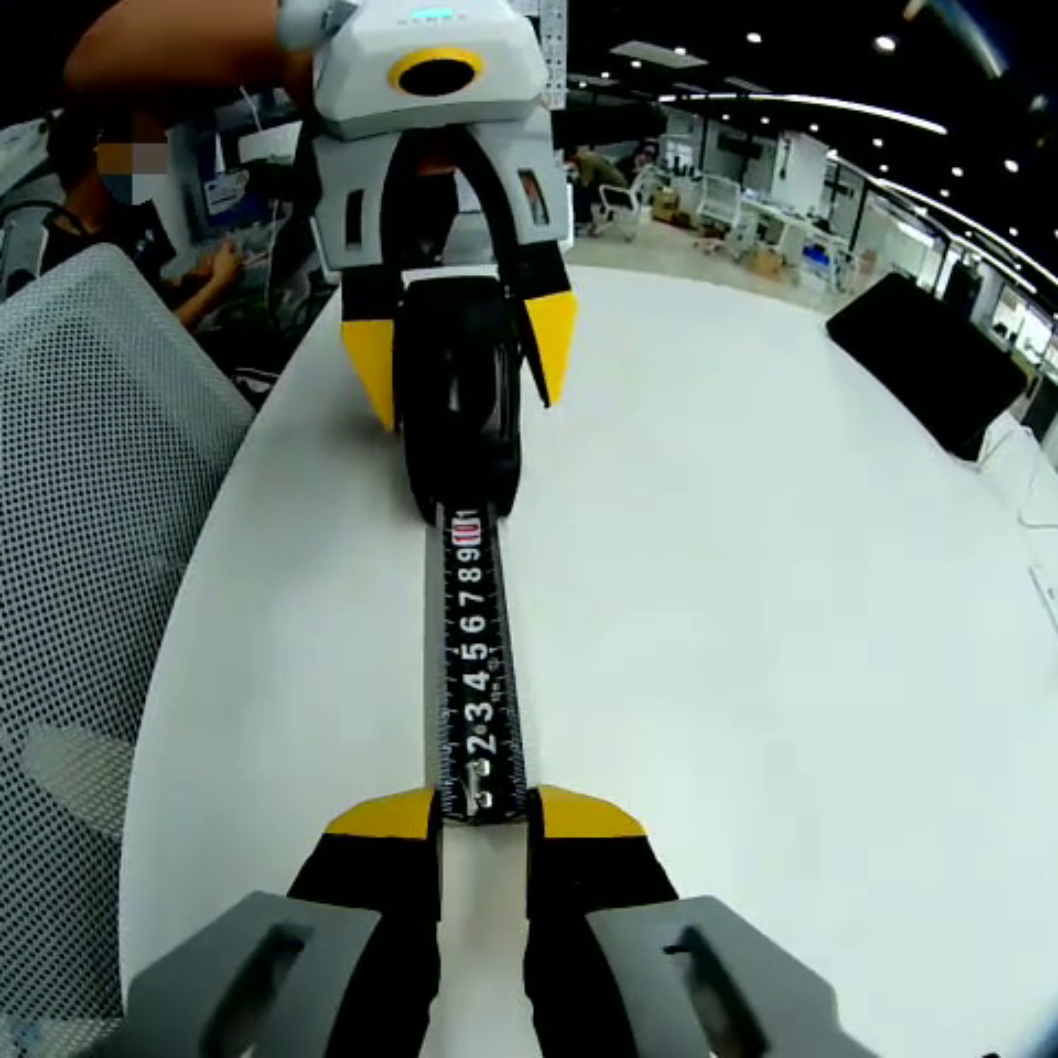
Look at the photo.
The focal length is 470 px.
estimated width of the black tape measure	0.8 inches
